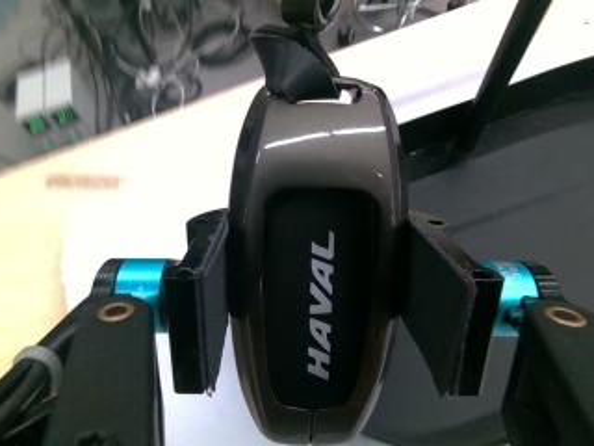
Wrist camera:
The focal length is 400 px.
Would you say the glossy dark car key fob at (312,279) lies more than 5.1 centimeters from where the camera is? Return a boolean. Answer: true
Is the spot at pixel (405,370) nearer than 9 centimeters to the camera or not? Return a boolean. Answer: false
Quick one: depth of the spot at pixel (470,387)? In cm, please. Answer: approximately 7.3 centimeters
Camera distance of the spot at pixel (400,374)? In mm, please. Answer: approximately 193 millimeters
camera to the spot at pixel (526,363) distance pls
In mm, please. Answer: approximately 66 millimeters
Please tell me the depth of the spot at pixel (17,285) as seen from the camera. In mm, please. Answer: approximately 259 millimeters
